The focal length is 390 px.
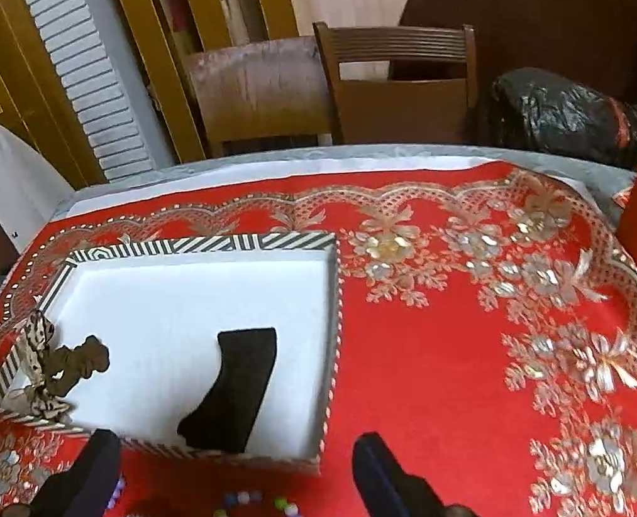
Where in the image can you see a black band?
(239,396)

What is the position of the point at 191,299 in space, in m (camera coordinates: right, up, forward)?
(-0.130, -0.040, 0.378)

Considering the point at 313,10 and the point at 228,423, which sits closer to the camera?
the point at 228,423

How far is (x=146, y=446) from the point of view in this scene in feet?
0.774

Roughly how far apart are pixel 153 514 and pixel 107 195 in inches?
21.42

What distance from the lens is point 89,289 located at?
0.404 metres

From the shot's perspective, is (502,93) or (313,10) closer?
(502,93)

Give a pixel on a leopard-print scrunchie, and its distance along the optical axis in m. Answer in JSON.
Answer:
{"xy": [63, 365], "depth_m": 0.307}

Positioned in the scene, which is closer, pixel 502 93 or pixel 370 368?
pixel 370 368

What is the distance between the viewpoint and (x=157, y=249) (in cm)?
40.8

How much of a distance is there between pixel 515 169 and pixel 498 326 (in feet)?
0.909

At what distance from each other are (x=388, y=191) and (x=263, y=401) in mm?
331

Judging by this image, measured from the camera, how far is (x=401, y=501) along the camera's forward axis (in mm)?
76

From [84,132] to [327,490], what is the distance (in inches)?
48.15

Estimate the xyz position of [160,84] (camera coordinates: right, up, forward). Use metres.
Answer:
(-0.413, 0.519, 0.958)

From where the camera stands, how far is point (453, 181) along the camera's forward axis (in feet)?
1.722

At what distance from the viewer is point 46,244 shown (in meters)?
0.509

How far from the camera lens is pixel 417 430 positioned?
0.265m

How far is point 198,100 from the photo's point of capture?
955mm
